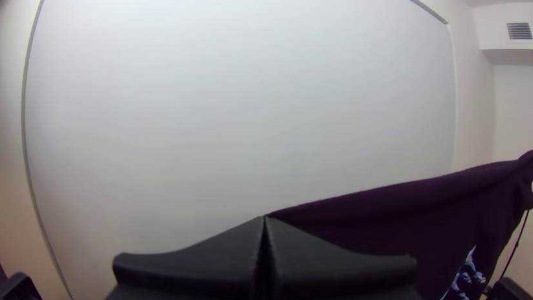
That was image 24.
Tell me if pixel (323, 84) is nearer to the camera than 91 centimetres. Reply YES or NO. YES
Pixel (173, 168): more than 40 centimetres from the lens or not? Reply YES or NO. YES
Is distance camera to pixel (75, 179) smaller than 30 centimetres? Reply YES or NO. NO
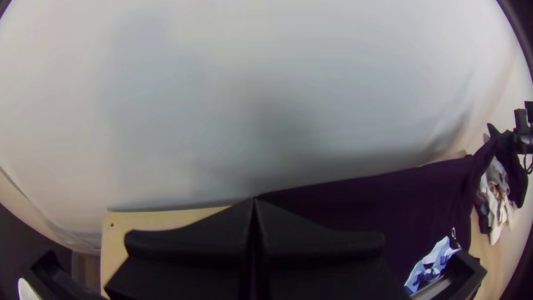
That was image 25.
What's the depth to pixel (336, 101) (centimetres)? 23.0 centimetres
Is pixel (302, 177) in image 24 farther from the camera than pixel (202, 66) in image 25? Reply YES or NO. YES
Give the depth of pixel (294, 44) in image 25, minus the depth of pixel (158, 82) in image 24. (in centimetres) -39.2 centimetres
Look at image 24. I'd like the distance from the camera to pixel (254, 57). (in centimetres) 61.1 centimetres
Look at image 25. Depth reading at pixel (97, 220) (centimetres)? 34.1 centimetres
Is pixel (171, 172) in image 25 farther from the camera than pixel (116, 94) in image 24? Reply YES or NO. NO
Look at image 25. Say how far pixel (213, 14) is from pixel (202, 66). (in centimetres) 5.2 centimetres
